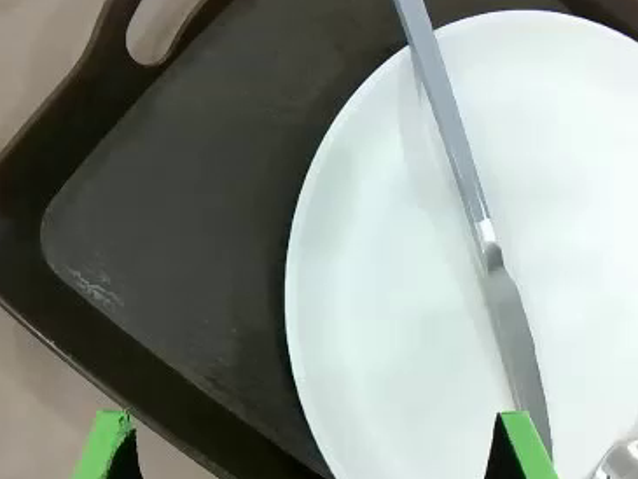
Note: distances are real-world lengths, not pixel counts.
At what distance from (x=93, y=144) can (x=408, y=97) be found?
0.126 m

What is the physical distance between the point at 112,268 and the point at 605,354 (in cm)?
21.1

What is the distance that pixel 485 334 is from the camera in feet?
0.820

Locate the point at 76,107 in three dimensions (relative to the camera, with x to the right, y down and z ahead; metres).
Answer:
(-0.093, -0.050, 0.227)

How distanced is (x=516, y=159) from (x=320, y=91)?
87 mm

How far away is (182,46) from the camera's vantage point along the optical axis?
0.833 ft

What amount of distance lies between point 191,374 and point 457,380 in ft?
0.342

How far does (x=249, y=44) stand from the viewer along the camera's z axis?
10.19 inches

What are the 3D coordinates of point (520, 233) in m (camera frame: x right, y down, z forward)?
(0.084, -0.003, 0.255)

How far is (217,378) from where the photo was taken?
0.781ft

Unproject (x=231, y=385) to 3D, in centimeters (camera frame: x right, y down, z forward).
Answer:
(-3.4, 5.6, 23.9)

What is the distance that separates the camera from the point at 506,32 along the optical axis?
0.838ft

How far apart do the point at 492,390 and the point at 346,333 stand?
0.222 ft

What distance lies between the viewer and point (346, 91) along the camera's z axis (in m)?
0.265

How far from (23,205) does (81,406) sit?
8.1 centimetres

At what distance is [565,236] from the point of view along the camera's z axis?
0.260m

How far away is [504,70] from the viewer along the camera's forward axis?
257mm

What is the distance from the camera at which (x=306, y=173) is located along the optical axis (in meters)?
0.255
